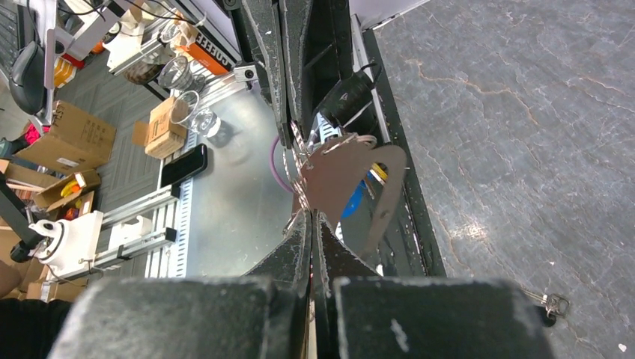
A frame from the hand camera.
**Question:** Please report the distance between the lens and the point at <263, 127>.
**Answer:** approx. 72.7 cm

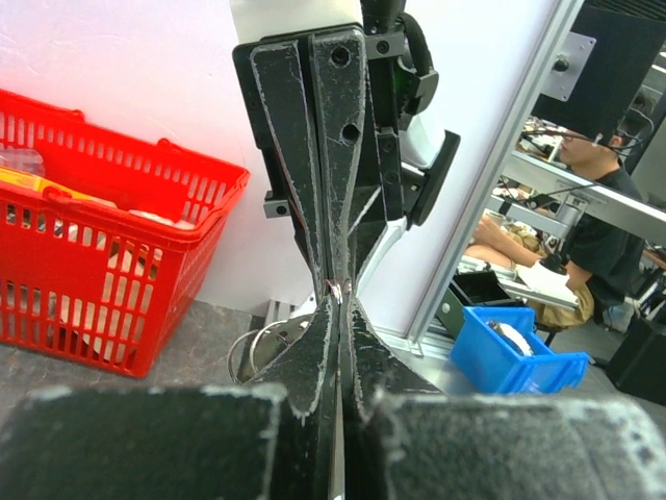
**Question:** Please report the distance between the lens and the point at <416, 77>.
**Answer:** approx. 32.5 cm

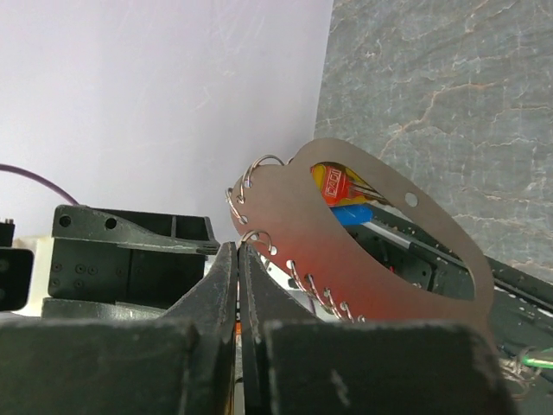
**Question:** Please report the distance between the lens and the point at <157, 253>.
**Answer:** approx. 24.6 cm

